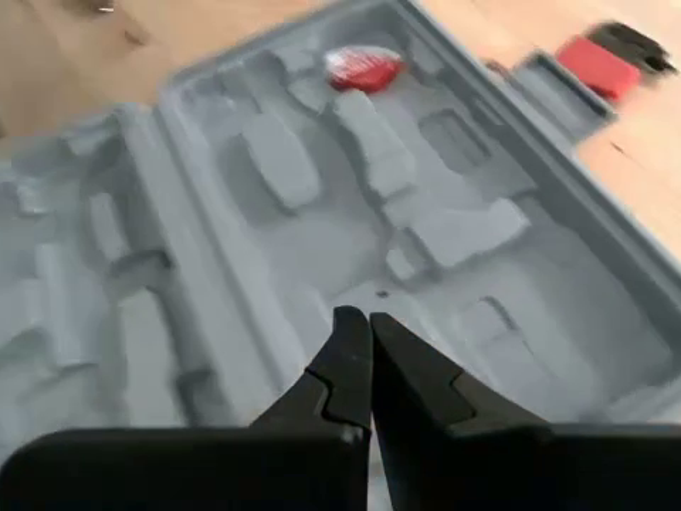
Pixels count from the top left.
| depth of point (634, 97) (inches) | 8 |
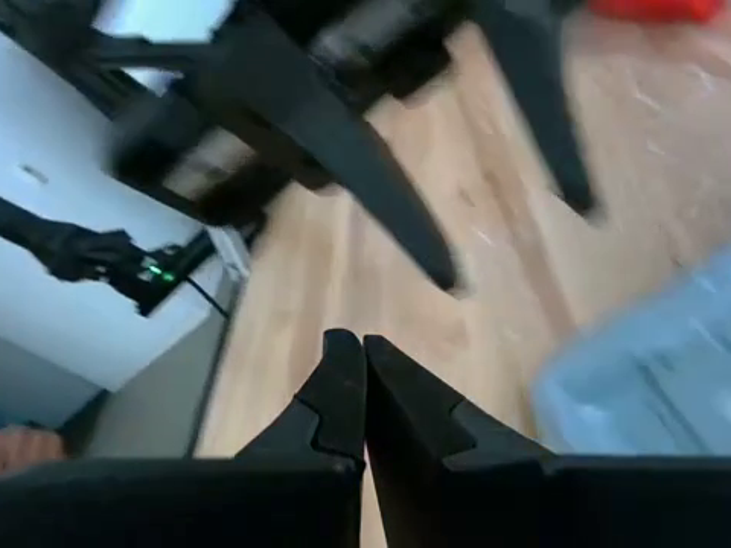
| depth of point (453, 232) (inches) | 11 |
